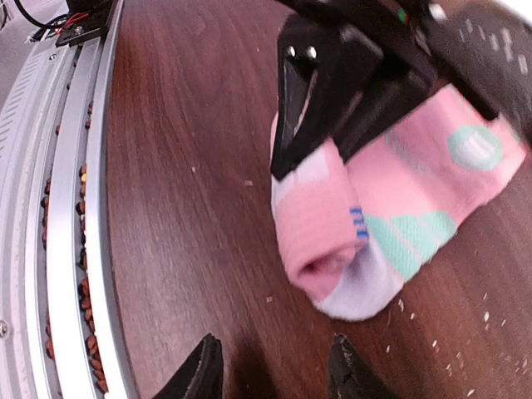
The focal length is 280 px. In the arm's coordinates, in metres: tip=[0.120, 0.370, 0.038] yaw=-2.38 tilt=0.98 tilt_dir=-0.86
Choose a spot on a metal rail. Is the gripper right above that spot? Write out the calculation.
Metal rail: at (58, 216)
Where the gripper would land: (270, 350)
Offset right in the image ≈ -0.131 m
Offset up in the image ≈ 0.063 m
Image right, in the arm's axes = (cos(yaw), sin(yaw)) = (cos(-2.38), sin(-2.38)) = (-0.724, -0.690)
Image up, in the arm's axes = (-sin(yaw), cos(yaw)) = (0.690, -0.724)
Move = offset right · image right + offset up · image up = -0.131 · (-0.724, -0.690) + 0.063 · (0.690, -0.724) = (0.138, 0.045) m
Goal = tip + move = (0.120, 0.370) + (0.138, 0.045) = (0.258, 0.415) m
Length of the move = √(0.138² + 0.045²) = 0.145 m
Lined up (within 0.02 m)? 0.145 ≥ 0.02, so no
